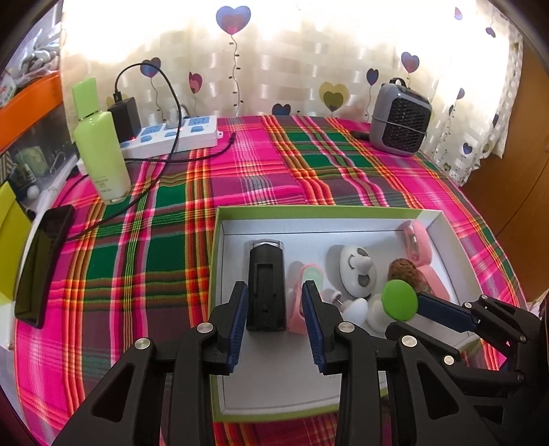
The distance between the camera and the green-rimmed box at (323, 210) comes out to 172 mm.
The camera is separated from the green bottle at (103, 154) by 157 mm.
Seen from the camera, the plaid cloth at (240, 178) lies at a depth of 237 mm.
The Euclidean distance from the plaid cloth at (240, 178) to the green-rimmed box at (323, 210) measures 112 mm.
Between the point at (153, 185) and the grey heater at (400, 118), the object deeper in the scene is the grey heater at (400, 118).
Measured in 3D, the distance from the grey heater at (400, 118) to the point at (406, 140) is 46 mm.
